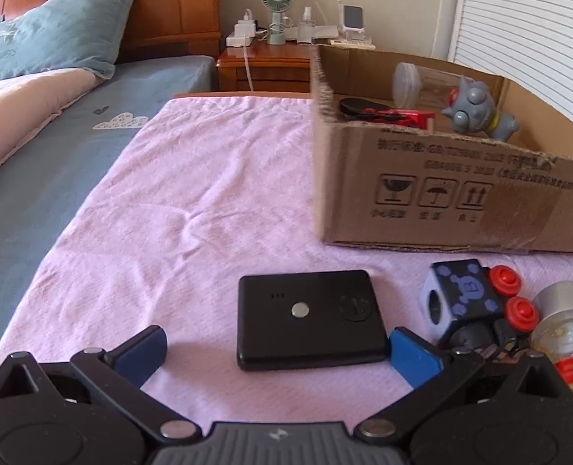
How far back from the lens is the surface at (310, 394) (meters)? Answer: 0.131 meters.
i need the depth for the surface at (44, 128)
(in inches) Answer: 21.3 inches.
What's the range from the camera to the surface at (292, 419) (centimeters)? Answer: 12.3 centimeters.
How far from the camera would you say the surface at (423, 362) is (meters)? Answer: 0.108 meters.
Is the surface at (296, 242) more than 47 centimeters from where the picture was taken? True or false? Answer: False.
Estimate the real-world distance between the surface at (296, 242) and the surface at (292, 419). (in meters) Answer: 0.104 meters.
